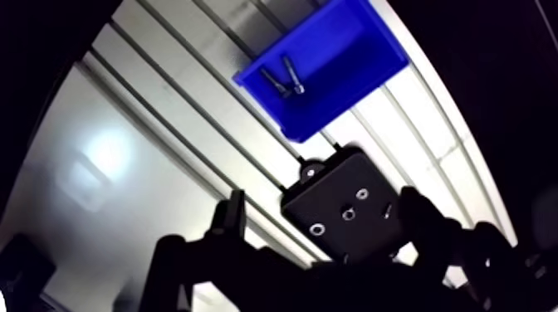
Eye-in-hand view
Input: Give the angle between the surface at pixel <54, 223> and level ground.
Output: 0°
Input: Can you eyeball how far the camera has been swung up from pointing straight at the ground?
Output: 24°
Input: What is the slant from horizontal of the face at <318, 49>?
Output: 3°
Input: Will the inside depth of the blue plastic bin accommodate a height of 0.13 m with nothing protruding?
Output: Nope
